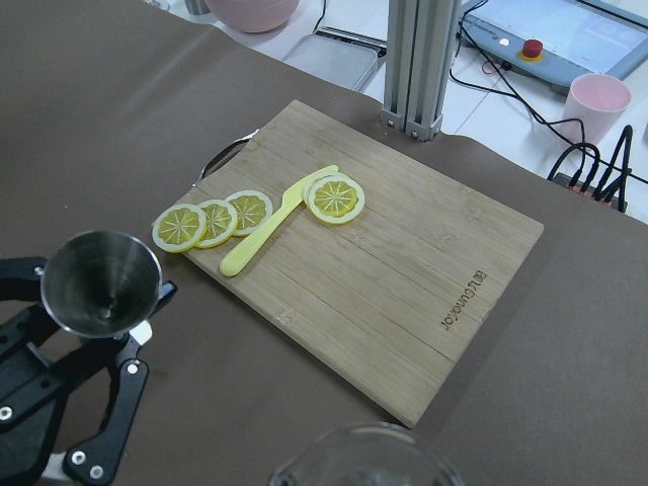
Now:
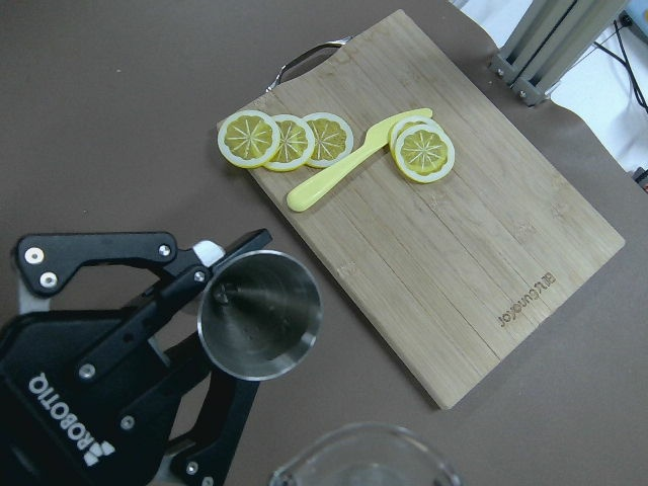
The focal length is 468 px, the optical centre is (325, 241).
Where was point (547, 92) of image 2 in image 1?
[433, 125]
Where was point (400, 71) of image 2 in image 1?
[304, 143]
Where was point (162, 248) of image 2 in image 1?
[37, 269]
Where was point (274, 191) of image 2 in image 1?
[209, 265]
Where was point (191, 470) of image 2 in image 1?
[78, 460]
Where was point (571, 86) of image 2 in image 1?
[475, 125]
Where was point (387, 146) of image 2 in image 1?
[302, 202]
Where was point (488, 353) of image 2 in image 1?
[440, 359]
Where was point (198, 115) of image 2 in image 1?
[137, 223]
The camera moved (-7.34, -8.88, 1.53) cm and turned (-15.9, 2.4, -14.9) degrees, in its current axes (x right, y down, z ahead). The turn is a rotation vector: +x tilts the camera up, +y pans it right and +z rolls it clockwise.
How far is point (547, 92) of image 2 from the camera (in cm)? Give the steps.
Match in image 1: (433, 125)
Lens distortion: small
With the camera's turn undone = (433, 125) rotated by (15.9, -2.4, 14.9) degrees = (470, 11)
Shift in y = 11 - 92 = -81 px
Pixels from centre = 11 - 241 = -230 px
Depth = (focal length * move down - pixels from centre * move ahead) / shift = (468 * (-8.88) - (-230) * 1.53) / (-81) = (-4155.84 - (-351.9)) / (-81) = -3803.94 / (-81) = 47.0 cm
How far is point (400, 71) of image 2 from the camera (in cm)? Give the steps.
Match in image 1: (304, 143)
Lens distortion: small
With the camera's turn undone = (304, 143) rotated by (15.9, -2.4, 14.9) degrees = (328, -9)
Shift in y = -9 - 71 = -80 px
Pixels from centre = -9 - 241 = -250 px
Depth = (focal length * move down - pixels from centre * move ahead) / shift = (468 * (-8.88) - (-250) * 1.53) / (-80) = (-4155.84 - (-382.5)) / (-80) = -3773.34 / (-80) = 47.2 cm
